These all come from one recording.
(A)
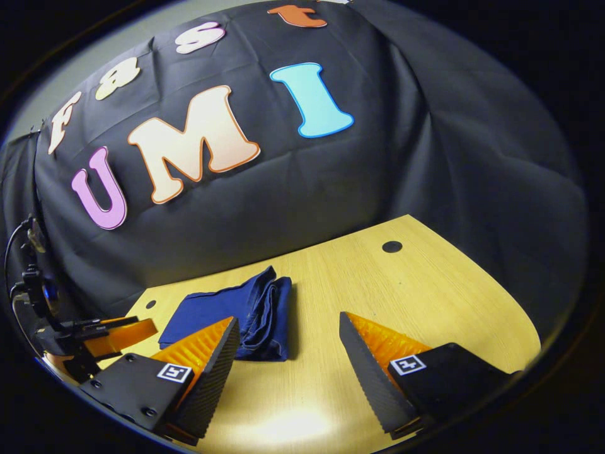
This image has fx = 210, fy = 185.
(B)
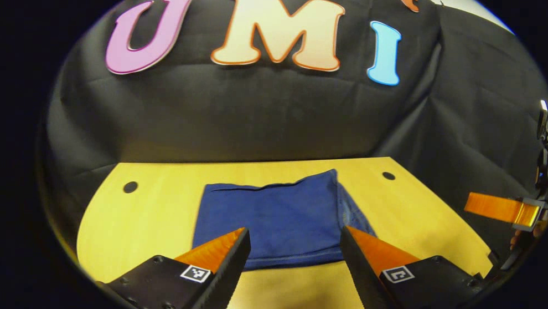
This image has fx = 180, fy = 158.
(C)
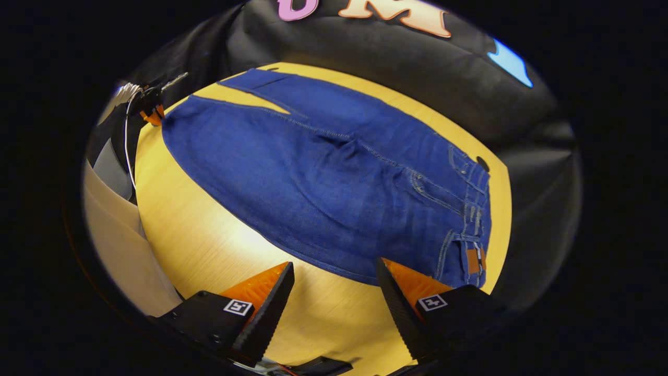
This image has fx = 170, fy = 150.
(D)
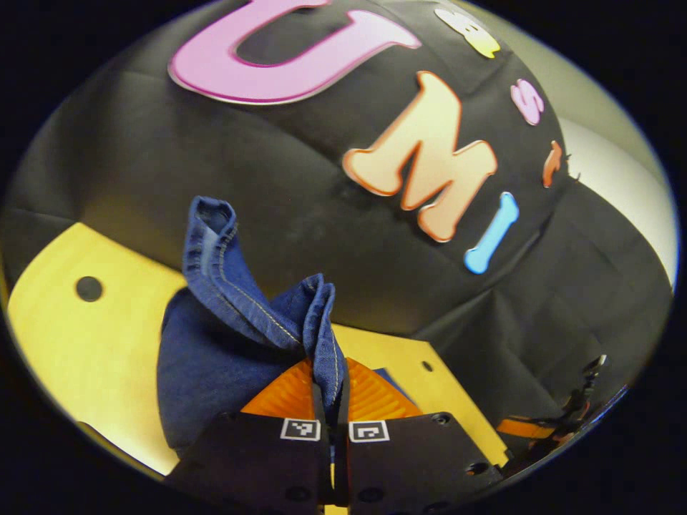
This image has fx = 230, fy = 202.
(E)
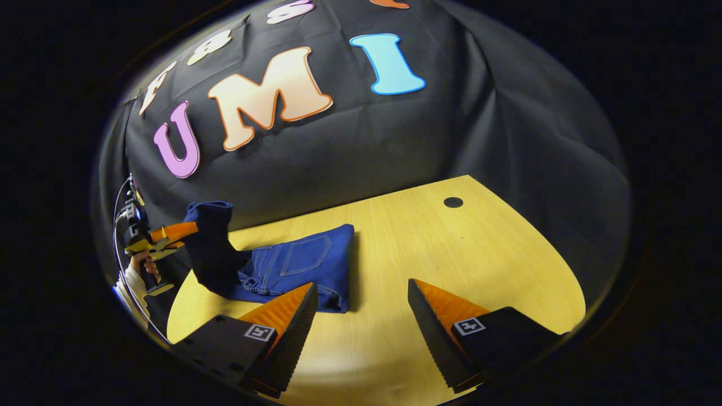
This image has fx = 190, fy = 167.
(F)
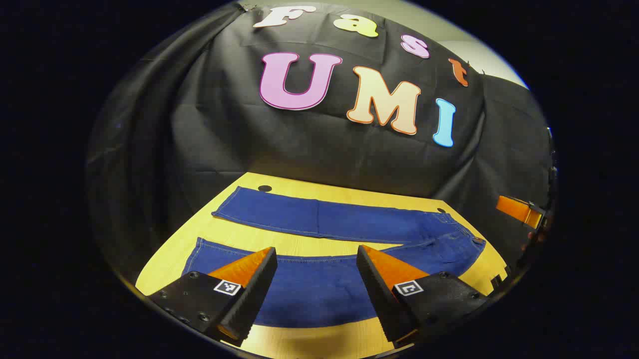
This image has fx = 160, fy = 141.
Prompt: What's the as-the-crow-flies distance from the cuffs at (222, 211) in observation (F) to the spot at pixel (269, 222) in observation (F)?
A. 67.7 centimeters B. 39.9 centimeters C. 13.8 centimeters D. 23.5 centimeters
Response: C

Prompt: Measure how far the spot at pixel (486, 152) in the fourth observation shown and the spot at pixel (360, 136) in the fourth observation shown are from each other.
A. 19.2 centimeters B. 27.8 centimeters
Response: B

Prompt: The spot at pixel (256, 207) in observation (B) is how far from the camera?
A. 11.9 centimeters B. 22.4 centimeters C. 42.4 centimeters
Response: C

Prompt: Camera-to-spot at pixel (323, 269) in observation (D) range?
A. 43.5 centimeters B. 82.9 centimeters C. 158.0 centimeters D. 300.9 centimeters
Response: A

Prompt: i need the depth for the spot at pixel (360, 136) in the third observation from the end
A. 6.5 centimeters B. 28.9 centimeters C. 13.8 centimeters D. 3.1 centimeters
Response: B

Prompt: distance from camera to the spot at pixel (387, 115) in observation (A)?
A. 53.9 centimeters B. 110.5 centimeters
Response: A

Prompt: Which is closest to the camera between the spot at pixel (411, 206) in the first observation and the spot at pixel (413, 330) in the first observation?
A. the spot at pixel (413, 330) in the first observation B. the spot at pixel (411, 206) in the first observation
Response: A

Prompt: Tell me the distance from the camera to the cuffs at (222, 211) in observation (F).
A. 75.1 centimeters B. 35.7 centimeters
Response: B

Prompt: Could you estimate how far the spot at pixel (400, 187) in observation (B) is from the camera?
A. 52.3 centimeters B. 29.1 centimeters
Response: A

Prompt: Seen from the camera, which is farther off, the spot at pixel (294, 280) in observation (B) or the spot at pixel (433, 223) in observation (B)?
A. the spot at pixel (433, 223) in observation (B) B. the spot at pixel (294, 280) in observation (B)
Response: A

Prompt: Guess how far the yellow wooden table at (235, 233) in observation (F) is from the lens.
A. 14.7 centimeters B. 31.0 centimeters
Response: B

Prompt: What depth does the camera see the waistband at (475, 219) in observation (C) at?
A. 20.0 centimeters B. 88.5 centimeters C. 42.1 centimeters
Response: A

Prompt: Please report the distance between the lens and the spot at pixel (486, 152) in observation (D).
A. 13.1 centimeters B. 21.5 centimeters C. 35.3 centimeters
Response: C

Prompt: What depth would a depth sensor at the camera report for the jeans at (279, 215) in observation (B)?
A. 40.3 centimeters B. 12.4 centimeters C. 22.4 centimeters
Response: A

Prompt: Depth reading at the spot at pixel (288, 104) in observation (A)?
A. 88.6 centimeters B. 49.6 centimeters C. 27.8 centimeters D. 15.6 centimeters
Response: B

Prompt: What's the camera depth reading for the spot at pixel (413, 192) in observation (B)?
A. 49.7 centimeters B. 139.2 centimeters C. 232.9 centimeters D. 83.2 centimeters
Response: A

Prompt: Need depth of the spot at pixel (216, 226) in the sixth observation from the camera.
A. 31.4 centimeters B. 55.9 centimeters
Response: A

